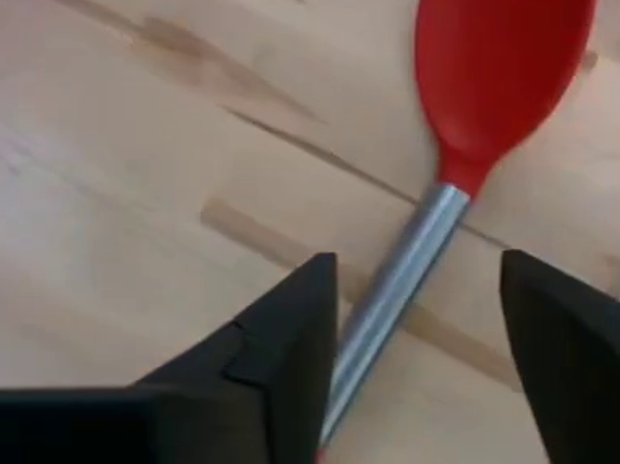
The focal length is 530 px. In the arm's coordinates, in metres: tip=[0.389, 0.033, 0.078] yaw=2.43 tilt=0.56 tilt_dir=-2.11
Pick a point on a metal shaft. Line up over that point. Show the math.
Metal shaft: at (426, 233)
Going straight down, the gripper lands at: (433, 284)
Offset right in the image ≈ -0.002 m
Offset up in the image ≈ 0.017 m
Image right, in the arm's axes = (cos(yaw), sin(yaw)) = (cos(2.43), sin(2.43)) = (-0.757, 0.653)
Image up, in the arm's axes = (-sin(yaw), cos(yaw)) = (-0.653, -0.757)
Move = offset right × image right + offset up × image up = -0.002 × (-0.757, 0.653) + 0.017 × (-0.653, -0.757) = (-0.010, -0.014) m
New position = tip + move = (0.389, 0.033) + (-0.010, -0.014) = (0.379, 0.019) m
Distance to move = √((-0.010)² + (-0.014)²) = 0.017 m
Lined up before the move (within 0.02 m)? 0.017 < 0.02, so yes
